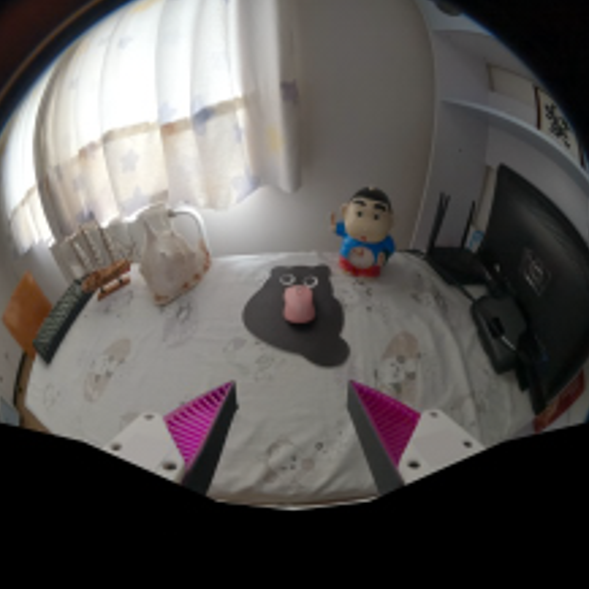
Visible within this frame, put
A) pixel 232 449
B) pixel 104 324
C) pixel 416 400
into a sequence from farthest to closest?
pixel 104 324 > pixel 416 400 > pixel 232 449

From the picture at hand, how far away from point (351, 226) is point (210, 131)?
0.448m

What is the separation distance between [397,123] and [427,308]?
1.904 ft

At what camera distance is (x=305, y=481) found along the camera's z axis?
0.919 feet

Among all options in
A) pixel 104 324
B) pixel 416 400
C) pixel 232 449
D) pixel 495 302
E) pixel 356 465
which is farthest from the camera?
pixel 104 324

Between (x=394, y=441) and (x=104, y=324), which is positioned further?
(x=104, y=324)

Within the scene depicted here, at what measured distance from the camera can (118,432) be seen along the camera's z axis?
0.296 metres

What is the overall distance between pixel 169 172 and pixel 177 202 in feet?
0.403

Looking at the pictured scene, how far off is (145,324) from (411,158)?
93.5cm

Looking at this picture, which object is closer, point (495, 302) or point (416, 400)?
point (416, 400)

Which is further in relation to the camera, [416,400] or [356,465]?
[416,400]

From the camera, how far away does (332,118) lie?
0.568 m

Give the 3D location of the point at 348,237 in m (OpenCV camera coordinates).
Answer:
(0.131, -0.138, 0.554)

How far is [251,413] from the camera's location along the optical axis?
0.364 m

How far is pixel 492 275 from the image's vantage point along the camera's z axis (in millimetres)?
529

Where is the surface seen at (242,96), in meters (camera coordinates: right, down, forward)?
(-0.150, -0.579, 0.493)

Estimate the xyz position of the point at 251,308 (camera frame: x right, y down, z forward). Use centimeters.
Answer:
(-9.8, 3.0, 52.9)

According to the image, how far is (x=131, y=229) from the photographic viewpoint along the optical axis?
67.9cm

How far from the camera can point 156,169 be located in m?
0.651

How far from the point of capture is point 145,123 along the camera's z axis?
50.9cm

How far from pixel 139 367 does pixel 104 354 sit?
12.9 cm

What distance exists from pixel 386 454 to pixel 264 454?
0.319m

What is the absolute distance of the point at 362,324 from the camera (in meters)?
0.495
